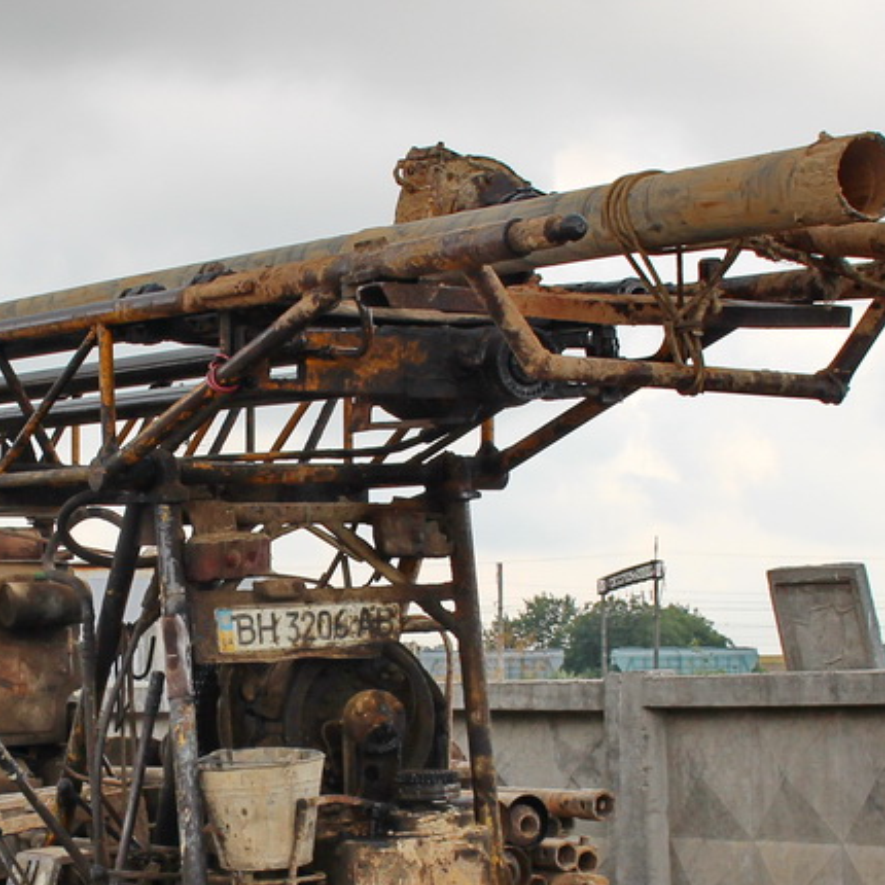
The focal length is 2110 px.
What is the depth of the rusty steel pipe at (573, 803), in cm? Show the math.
Opposite edges: (520, 796), (615, 802)
True size ≈ 27.2 cm
Size in pixels = √((615 - 520)² + (802 - 796)²) = 95 px
Distance = focal length × true size / size in pixels = 2110 × 27.2 / 95 = 604.1 cm
